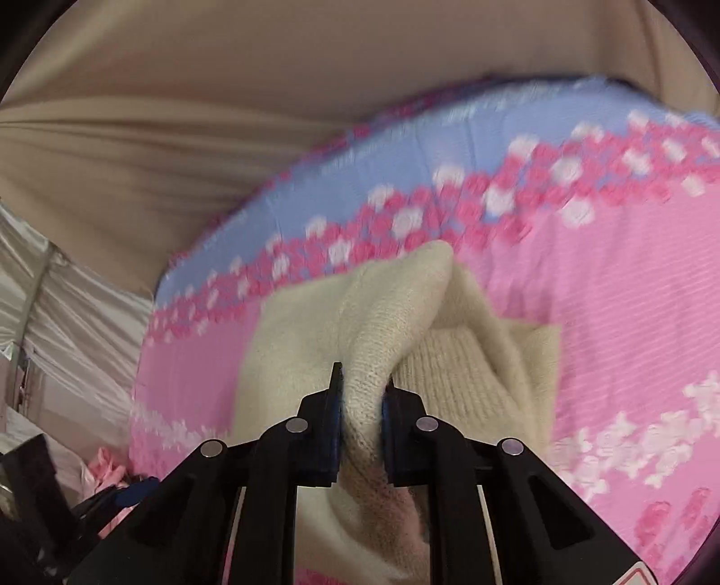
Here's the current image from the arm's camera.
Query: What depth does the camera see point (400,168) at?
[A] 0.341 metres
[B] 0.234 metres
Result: A
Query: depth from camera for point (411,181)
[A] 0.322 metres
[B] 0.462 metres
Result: A
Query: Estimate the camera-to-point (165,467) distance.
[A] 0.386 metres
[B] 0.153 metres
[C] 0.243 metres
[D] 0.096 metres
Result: A
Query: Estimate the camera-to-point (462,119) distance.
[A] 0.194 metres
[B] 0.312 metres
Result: B
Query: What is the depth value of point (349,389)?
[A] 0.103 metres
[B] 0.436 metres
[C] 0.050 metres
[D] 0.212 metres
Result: A
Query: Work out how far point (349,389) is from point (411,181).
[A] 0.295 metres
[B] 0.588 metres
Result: A
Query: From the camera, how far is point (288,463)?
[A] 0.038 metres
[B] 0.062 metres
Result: B
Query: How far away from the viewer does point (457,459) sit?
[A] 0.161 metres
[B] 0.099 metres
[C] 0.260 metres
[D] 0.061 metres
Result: D
